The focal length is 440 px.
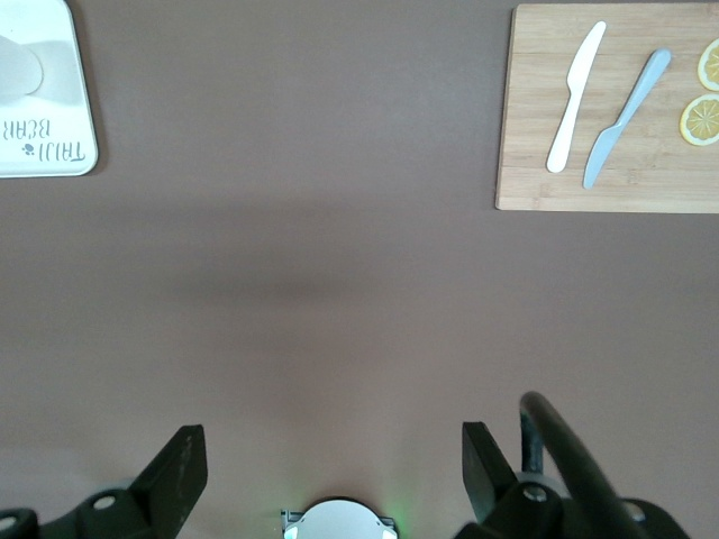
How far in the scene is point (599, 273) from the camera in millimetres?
591

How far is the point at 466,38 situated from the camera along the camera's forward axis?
519mm

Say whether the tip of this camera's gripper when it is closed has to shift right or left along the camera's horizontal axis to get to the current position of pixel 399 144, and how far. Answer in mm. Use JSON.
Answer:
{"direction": "right", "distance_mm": 58}

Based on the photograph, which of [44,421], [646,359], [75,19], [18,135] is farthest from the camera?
[44,421]

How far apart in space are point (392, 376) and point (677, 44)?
553mm

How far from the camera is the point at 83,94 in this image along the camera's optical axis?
54.8 centimetres

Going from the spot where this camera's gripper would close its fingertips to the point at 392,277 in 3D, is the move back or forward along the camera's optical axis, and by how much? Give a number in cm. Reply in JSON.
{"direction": "forward", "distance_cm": 43.9}

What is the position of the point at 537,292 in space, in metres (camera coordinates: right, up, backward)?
(0.243, -0.029, -0.602)

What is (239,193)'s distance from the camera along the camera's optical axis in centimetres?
57.8

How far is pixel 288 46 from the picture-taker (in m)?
0.528

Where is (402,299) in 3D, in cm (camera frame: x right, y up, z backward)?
(5.7, -3.9, -61.1)

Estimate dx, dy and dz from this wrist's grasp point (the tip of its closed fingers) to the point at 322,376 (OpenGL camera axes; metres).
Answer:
(-0.048, -0.097, -0.483)

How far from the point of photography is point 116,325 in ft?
2.086

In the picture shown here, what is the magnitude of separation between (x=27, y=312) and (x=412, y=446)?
61.2cm

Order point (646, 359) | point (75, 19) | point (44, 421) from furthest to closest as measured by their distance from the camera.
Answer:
point (44, 421) > point (646, 359) > point (75, 19)

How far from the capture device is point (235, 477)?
0.701 metres

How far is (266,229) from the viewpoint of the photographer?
590 mm

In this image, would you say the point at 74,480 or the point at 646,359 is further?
the point at 74,480

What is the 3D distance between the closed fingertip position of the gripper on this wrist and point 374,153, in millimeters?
449

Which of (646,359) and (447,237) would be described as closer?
(447,237)

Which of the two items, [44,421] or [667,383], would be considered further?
[44,421]

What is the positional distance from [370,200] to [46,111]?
1.421ft

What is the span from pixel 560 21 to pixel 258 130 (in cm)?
38.3

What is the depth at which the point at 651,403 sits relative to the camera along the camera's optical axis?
64.3cm

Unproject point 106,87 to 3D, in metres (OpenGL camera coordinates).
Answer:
(-0.326, 0.234, -0.547)

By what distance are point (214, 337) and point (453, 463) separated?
417 mm

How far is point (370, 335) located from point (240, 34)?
0.425 meters
